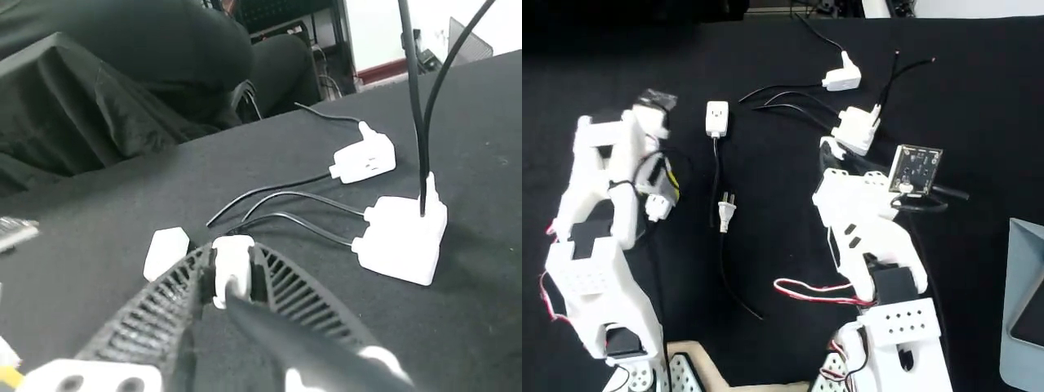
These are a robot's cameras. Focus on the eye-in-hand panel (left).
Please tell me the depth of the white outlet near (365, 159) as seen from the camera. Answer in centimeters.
Maybe 30.8 cm.
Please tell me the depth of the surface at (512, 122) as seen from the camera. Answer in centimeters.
Maybe 29.9 cm.
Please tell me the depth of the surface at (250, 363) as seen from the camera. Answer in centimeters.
Maybe 25.0 cm.
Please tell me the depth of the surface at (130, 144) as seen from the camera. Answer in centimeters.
Maybe 45.3 cm.
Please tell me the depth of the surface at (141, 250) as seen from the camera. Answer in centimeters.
Maybe 36.9 cm.
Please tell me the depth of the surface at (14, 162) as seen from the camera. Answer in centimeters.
Maybe 45.3 cm.
